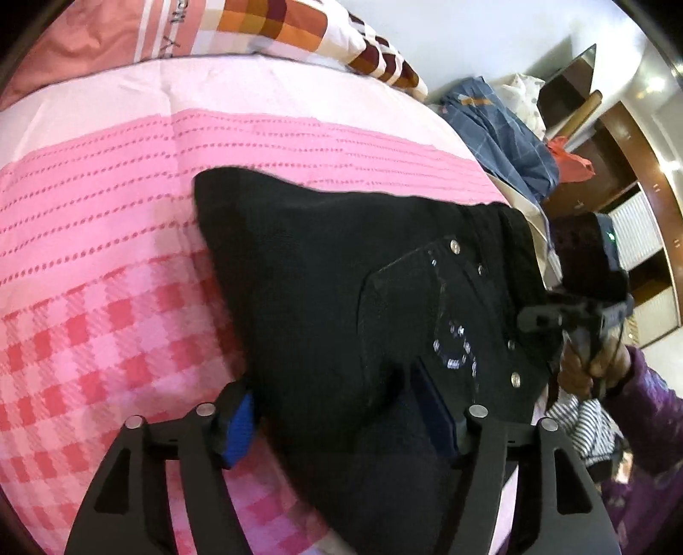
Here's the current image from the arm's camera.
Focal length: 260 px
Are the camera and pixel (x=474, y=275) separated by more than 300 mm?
no
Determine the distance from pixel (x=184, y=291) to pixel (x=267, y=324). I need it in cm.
~4.9 cm
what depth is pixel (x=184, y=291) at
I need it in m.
~0.106 m
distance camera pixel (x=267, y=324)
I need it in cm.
~9.1 cm
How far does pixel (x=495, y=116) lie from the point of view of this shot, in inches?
~23.7 in
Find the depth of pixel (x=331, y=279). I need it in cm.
~10.7 cm
